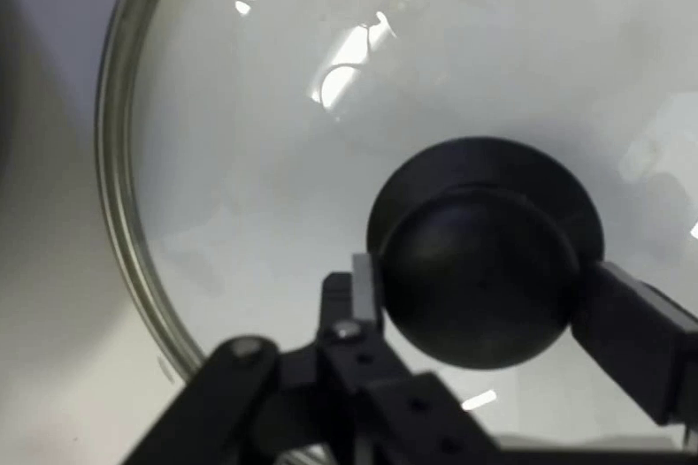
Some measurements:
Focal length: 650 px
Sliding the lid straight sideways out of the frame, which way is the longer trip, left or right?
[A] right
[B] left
[B] left

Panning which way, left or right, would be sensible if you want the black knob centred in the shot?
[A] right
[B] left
[A] right

